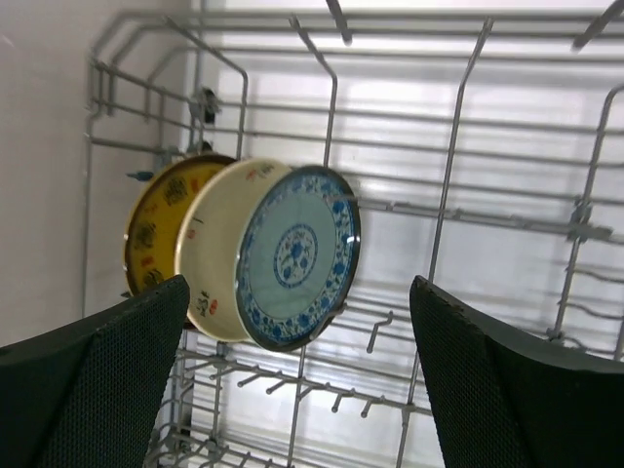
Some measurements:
lateral correction for the yellow plate seen at [159, 212]: left
the blue-green patterned plate seen at [299, 246] depth along approach from fingertips: 11 cm
the yellow plate seen at [159, 212] approach depth from the jaw tips: 12 cm
